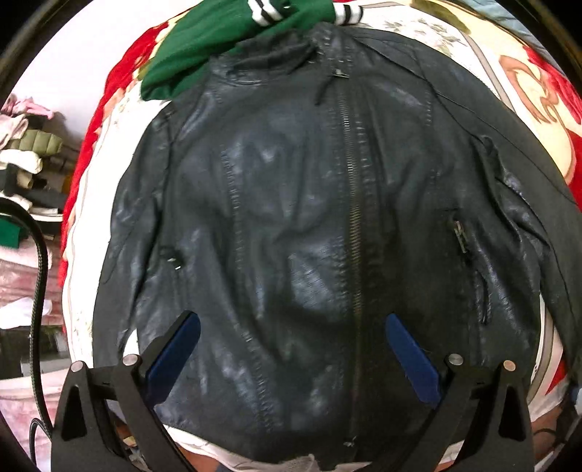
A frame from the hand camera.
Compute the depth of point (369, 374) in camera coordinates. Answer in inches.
About 6.1 inches.
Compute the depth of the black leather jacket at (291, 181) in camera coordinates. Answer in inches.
About 8.0 inches.
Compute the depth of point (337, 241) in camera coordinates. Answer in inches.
About 7.3 inches.
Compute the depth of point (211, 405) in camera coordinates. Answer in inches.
About 7.1 inches.
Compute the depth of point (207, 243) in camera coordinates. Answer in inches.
About 8.8 inches.
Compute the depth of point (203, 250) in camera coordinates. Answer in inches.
About 8.8 inches.
